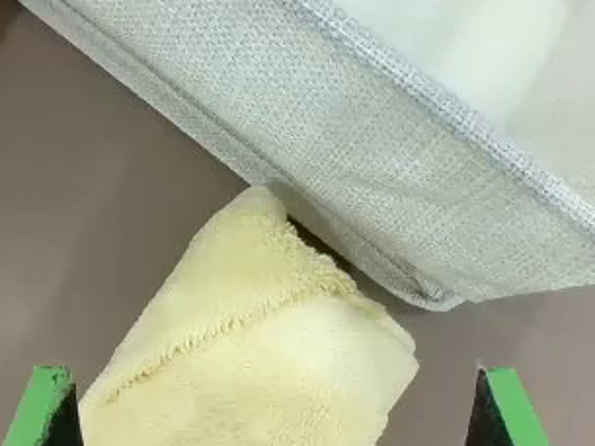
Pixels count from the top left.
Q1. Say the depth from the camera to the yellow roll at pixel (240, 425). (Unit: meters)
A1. 0.175 m

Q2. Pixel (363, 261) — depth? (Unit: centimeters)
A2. 23.7 cm

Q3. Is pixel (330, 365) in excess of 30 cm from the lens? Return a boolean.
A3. false

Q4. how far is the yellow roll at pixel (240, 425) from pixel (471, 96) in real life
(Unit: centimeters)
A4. 15.4 cm

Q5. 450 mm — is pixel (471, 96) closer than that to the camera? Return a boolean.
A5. true

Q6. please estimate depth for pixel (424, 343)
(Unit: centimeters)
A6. 25.4 cm

